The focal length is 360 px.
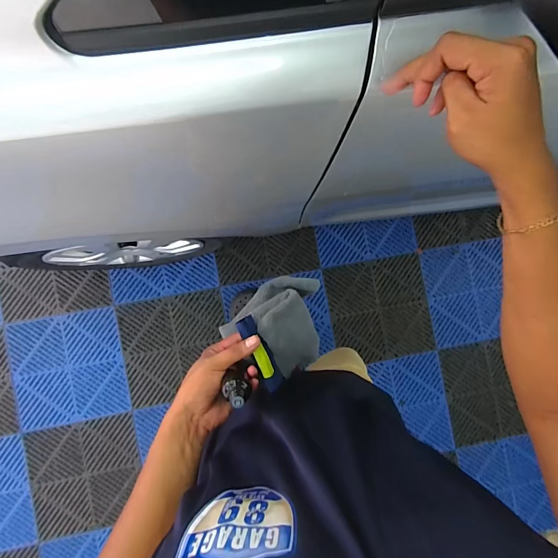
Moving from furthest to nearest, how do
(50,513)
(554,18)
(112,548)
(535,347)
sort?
(50,513), (112,548), (535,347), (554,18)

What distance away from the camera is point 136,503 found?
1.302 ft

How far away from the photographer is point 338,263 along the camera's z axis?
4.793 ft

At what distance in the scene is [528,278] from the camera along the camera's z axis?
0.317 m

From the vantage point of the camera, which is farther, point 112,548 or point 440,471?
point 112,548

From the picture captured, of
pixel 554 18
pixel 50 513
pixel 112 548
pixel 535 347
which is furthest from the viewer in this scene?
pixel 50 513

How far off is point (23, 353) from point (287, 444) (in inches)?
55.25

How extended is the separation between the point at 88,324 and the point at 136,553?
1.184 metres

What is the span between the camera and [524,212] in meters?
0.298

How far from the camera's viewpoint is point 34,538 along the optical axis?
4.431 ft

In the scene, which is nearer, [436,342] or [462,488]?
[462,488]

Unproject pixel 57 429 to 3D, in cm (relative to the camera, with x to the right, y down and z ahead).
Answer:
(-83.5, 56.7, 137.0)

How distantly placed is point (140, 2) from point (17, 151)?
1488 mm

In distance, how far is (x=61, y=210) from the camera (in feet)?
6.204

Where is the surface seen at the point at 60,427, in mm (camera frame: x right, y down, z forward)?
(-822, 559, 1368)

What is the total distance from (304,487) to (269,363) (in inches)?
7.49

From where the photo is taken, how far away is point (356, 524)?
0.798ft

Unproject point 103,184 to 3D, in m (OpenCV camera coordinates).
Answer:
(-0.982, -0.529, 2.033)

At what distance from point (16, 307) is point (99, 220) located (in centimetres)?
87.8

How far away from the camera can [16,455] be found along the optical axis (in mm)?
1377

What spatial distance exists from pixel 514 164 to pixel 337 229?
117.6cm

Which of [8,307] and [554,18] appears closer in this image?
[554,18]

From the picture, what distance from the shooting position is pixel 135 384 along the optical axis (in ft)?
4.583
